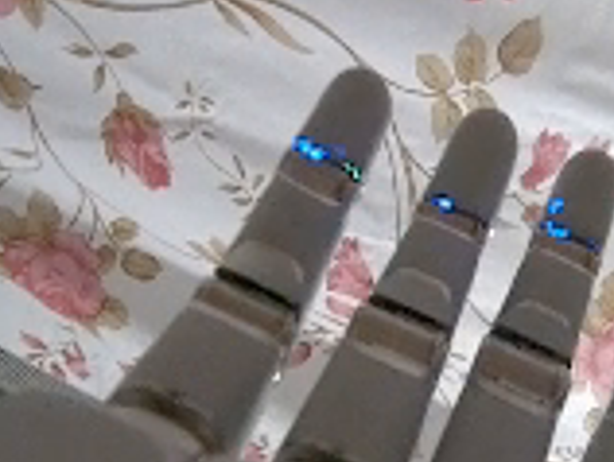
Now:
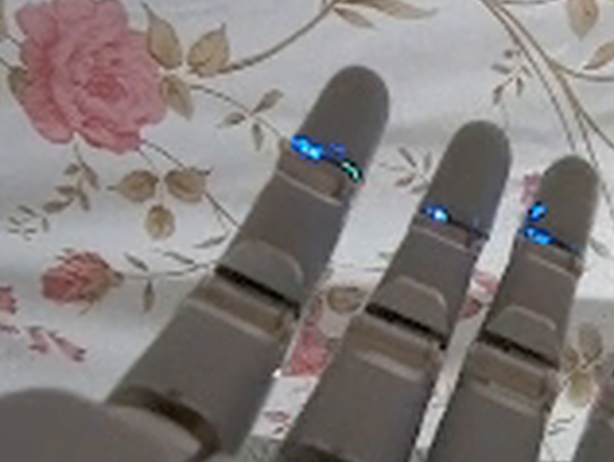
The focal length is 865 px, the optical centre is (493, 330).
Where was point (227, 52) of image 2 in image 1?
out of view
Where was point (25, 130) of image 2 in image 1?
out of view
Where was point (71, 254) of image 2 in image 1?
out of view
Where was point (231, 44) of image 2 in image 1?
out of view
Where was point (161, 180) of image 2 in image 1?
out of view
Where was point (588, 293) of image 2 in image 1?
hidden
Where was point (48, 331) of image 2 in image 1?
out of view
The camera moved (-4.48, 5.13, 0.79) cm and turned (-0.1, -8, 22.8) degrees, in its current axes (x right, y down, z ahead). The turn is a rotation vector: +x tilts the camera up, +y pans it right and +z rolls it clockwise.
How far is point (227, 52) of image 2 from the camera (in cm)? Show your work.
In image 1: out of view, so can't triangulate
Depth by eye: about 44.1 cm
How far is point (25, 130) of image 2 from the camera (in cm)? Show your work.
In image 1: out of view, so can't triangulate
Depth by eye: about 47.3 cm
